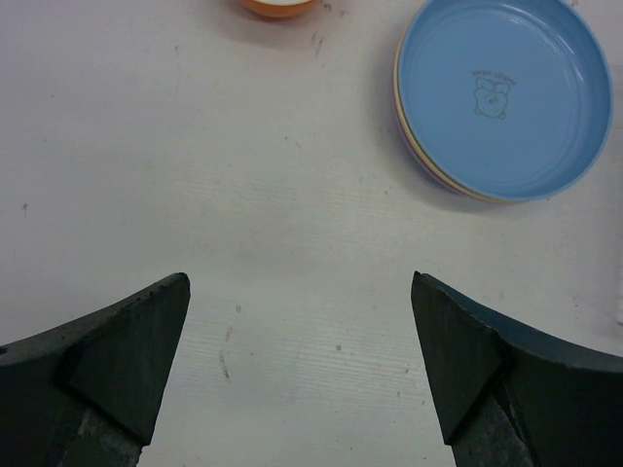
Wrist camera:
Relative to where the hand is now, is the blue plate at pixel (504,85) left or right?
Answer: right
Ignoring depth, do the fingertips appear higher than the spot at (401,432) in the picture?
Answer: yes
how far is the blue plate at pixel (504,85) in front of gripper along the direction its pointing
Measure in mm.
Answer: 251
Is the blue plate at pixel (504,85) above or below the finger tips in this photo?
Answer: above
